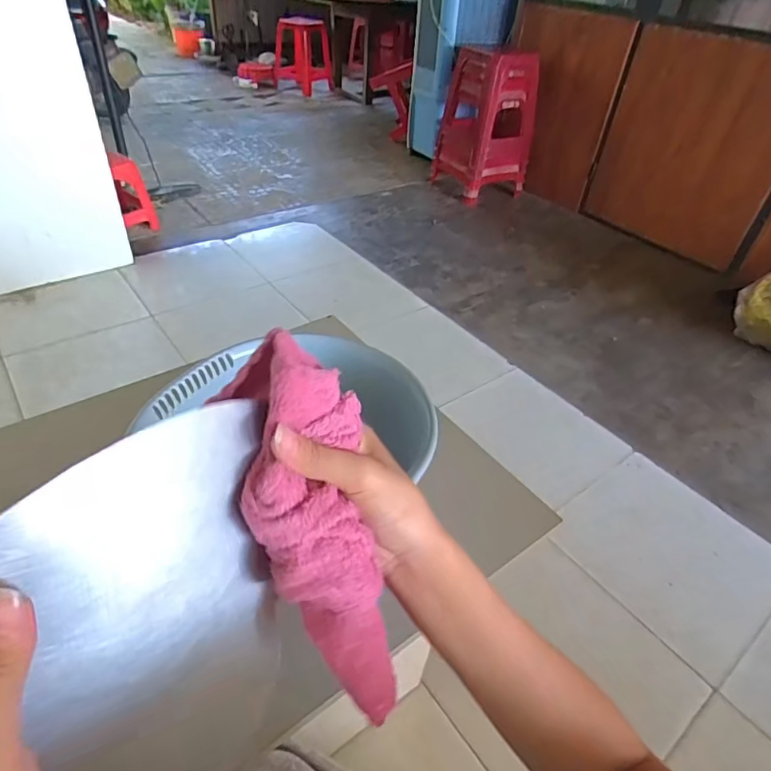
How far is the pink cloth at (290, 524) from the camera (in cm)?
25.3
